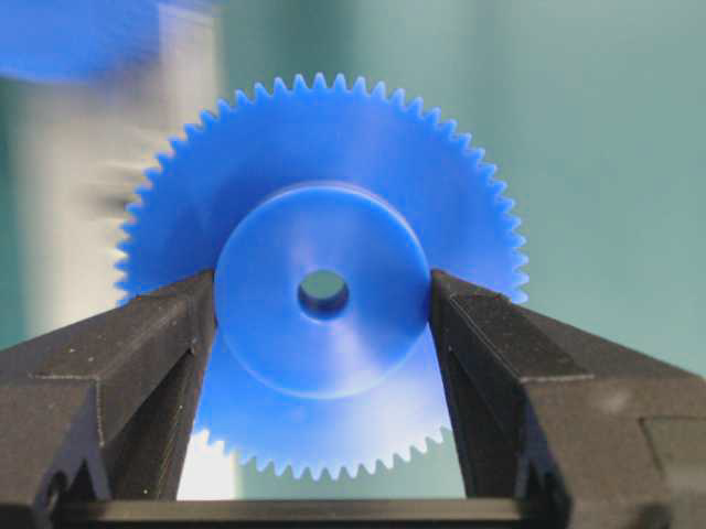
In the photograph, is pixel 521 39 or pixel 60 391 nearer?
pixel 60 391

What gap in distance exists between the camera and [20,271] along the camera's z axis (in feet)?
0.908

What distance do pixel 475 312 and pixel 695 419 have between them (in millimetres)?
46

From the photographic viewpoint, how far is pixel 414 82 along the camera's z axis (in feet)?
0.958

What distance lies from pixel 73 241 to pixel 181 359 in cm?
15.8

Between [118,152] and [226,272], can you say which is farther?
[118,152]

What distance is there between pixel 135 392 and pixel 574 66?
0.247 meters

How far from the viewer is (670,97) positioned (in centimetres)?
29.1

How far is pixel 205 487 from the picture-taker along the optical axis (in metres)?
0.271

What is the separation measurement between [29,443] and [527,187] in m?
0.238

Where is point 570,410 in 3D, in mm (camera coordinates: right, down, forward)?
(30, 20, 92)

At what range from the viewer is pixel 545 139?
0.951 feet

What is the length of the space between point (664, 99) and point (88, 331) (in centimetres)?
26.2

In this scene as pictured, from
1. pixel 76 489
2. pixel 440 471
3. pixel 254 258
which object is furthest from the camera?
pixel 440 471

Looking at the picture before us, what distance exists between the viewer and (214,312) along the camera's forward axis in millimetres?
158

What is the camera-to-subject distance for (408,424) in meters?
0.178

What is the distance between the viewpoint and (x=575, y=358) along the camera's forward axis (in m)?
0.105

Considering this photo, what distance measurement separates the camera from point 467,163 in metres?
0.173

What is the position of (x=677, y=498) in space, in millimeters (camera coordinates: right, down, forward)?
(42, 30, 88)

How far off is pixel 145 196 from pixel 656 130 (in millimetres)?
218

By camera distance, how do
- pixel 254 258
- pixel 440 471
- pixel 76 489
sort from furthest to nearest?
1. pixel 440 471
2. pixel 254 258
3. pixel 76 489

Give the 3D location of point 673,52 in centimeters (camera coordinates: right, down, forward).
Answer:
(14.0, -8.7, 29.3)

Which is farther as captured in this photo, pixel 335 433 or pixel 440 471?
pixel 440 471
